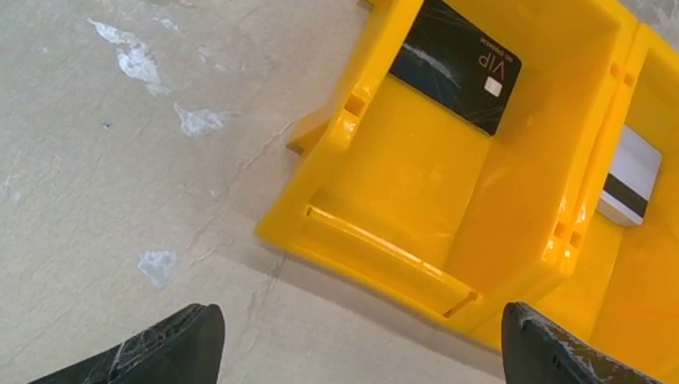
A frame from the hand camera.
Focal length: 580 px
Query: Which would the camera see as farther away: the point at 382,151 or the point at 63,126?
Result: the point at 382,151
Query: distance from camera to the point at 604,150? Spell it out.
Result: twenty-six centimetres
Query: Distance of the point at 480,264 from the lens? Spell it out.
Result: twenty-nine centimetres
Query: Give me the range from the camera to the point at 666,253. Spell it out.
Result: thirty-three centimetres
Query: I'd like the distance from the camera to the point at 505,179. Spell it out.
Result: thirty centimetres
